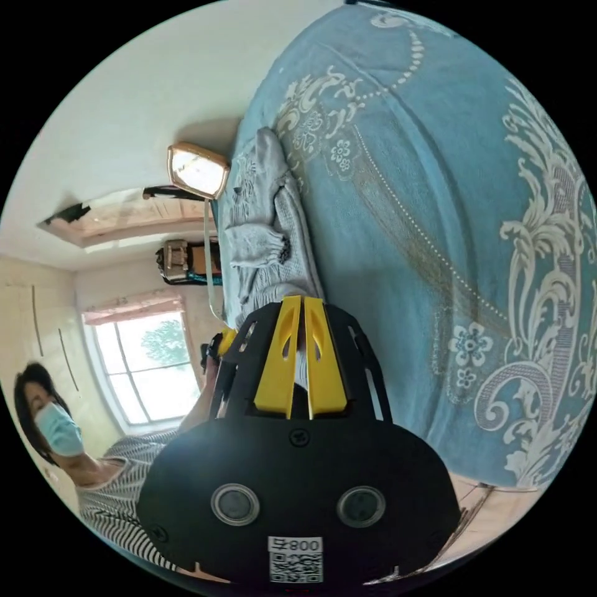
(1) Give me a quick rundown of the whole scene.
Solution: A black and yellow gripper is held over a blue bedspread with pale floral and scroll patterns, with a grey knitted item lying ahead of it. A masked person in a striped top is at the left, in a room with a bright window and a lit lamp.
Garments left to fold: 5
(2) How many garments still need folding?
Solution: 5 garments
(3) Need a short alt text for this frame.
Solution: Gripper over a patterned bed
(4) How far does the point at <258, 239> sit from pixel <255, 194>? Round it.
Solution: 0.13 metres
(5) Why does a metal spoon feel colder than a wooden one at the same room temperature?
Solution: Metal conducts heat away from your hand faster than wood does.
(6) What's the length of the vector from pixel <344, 290> to pixel <154, 316>? Round it.
Solution: 3.36 metres
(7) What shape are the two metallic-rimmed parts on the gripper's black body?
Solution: They're round.
